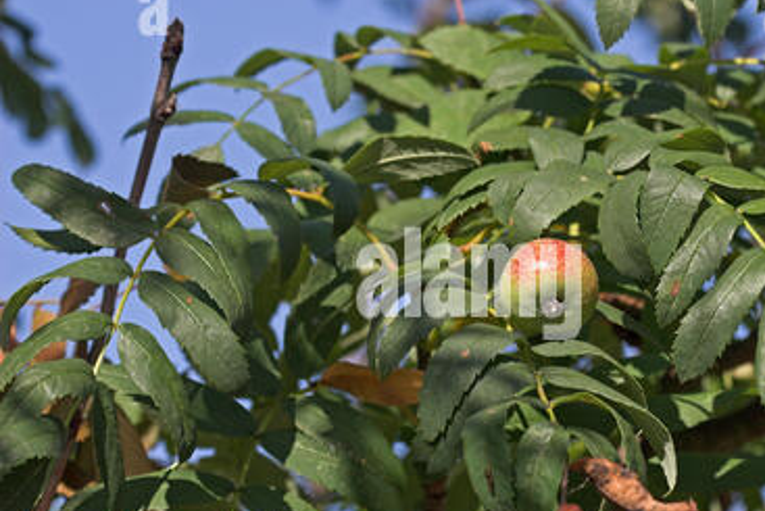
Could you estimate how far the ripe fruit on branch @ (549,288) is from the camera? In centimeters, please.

46.8 centimeters

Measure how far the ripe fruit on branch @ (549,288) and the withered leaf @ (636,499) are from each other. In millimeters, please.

70 millimeters

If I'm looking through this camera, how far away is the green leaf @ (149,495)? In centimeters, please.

47.8 centimeters

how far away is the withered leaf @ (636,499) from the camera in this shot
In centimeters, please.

42.3 centimeters

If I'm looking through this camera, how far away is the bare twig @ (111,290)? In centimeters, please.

48.0 centimeters

